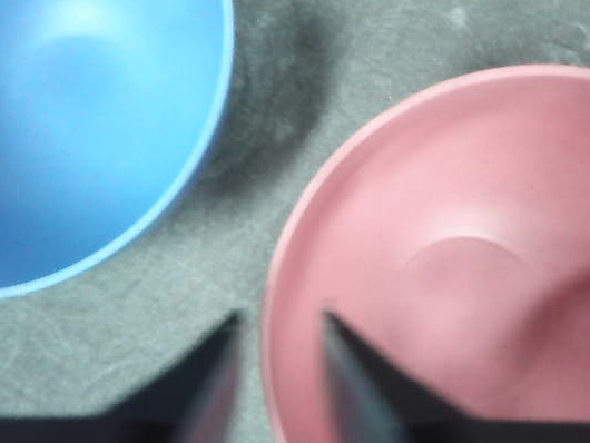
Quick one: depth of the spot at pixel x=505, y=95?
Answer: 15.2 cm, roughly.
Work out how far the spot at pixel x=312, y=259 is from the camera's viewpoint.
Answer: About 16.9 cm from the camera.
How much distance separates the camera from the spot at pixel x=501, y=362?
Answer: Close to 19.5 cm.
Range to the spot at pixel x=317, y=62?
Answer: Estimated at 21.1 cm.
Tell me how far into the scene the spot at pixel x=227, y=161 sits, measured from the camera.
Answer: About 20.8 cm from the camera.
